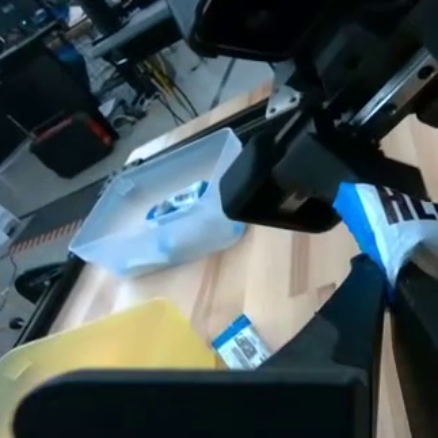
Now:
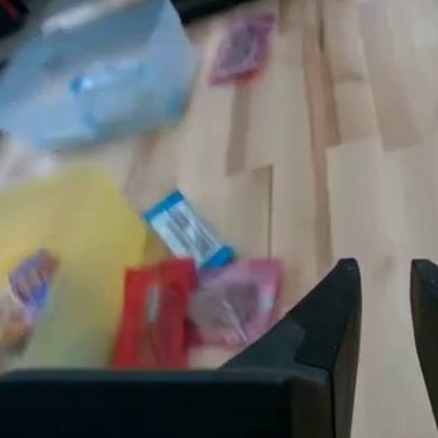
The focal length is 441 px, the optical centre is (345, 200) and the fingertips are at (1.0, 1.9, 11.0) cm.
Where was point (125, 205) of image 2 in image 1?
[194, 332]
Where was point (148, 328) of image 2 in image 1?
out of view
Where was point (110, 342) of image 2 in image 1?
out of view
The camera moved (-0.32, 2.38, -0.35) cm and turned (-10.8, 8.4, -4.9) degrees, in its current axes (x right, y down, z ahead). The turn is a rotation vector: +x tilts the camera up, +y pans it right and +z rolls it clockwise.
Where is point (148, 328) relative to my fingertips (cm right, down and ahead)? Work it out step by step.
Match in image 1: out of view, so can't triangulate
Depth by eye ≈ 27.6 cm
Right of the camera = (x - centre x) × depth / focal length = (148 - 345) × 27.6 / 441 = -12.3 cm
Down from the camera = (y - centre y) × depth / focal length = (328 - 200) × 27.6 / 441 = 8.0 cm
From the fingertips = (right, down, depth) - fingertips = (-12.3, 8.0, 27.6) - (1.0, 1.9, 11.0) = (-13.3, 6.1, 16.6) cm
Would the fingertips close on that exact spot? no
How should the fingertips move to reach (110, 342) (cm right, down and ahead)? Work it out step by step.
Match in image 1: out of view, so can't triangulate
Depth by eye ≈ 27.7 cm
Right of the camera ≈ -14.9 cm
Down from the camera ≈ 9.0 cm
From the fingertips = (right, down, depth) - fingertips = (-14.9, 9.0, 27.7) - (1.0, 1.9, 11.0) = (-15.9, 7.1, 16.7) cm
Would the fingertips close on that exact spot? no
